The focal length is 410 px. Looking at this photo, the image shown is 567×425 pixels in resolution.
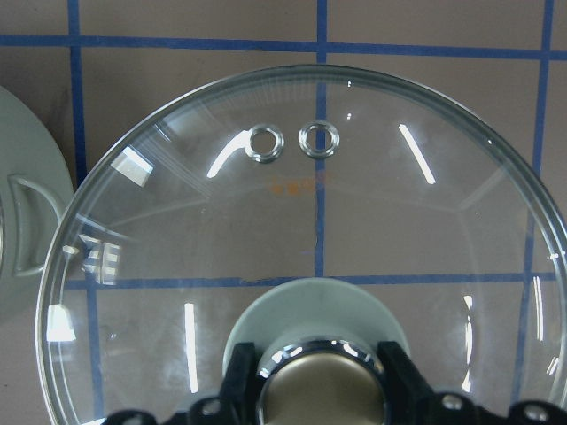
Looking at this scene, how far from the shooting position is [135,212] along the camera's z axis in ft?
0.62

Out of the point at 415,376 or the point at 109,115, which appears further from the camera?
the point at 109,115

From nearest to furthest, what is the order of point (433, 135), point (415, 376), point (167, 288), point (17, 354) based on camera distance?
point (415, 376)
point (433, 135)
point (167, 288)
point (17, 354)

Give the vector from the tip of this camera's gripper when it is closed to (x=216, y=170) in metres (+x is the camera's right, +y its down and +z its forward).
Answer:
(-0.046, -0.079, 0.037)

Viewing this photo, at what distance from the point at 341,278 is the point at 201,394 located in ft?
0.76

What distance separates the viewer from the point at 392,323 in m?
0.14

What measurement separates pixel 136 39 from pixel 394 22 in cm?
25.0

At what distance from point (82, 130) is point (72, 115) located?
17mm

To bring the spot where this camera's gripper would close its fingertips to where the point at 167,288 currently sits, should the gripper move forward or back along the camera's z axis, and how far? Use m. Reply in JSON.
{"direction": "forward", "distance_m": 0.051}

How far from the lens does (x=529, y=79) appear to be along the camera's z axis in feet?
1.39

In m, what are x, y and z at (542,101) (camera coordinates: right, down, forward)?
(0.266, -0.114, 0.427)

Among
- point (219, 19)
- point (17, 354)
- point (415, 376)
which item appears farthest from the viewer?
point (17, 354)

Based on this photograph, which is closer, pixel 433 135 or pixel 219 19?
pixel 433 135

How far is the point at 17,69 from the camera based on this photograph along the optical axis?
38.2 cm

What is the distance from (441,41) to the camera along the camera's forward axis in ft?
1.34

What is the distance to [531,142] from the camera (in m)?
0.43

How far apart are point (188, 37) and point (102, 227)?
270 mm

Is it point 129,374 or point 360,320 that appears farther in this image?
point 129,374

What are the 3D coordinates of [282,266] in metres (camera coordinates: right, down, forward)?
(-0.006, 0.050, 0.355)

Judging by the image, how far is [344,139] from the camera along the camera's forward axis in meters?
0.20

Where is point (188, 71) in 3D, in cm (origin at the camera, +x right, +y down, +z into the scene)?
(-9.7, -13.4, 39.5)

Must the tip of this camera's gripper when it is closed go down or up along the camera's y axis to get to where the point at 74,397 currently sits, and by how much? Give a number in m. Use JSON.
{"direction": "down", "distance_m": 0.025}

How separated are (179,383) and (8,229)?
0.16 meters

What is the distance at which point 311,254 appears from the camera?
1.358ft

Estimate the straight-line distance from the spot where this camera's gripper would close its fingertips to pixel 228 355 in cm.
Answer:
3.5

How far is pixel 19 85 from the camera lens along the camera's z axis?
1.262ft

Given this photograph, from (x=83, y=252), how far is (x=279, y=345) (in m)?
0.11
